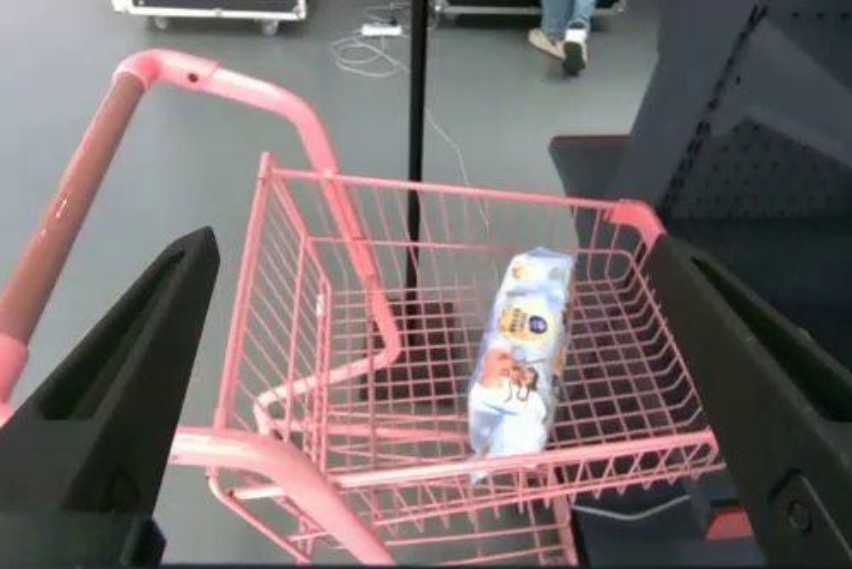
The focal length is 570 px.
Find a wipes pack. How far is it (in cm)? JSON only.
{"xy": [516, 388], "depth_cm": 51.9}
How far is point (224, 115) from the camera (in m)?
1.93
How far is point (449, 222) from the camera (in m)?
1.59
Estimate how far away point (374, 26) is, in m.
2.38
